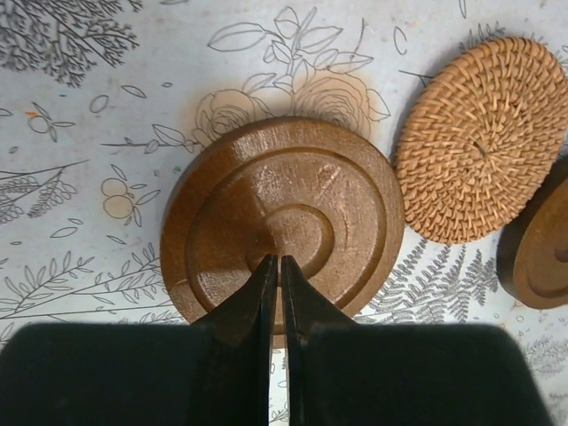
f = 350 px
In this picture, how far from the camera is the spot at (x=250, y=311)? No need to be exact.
8 centimetres
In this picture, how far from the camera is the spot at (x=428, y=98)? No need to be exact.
14 centimetres
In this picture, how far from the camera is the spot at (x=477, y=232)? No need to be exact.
18 centimetres
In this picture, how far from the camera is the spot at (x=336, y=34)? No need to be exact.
13 centimetres
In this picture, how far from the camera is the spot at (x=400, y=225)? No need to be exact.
16 centimetres
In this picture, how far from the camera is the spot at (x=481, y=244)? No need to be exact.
20 centimetres
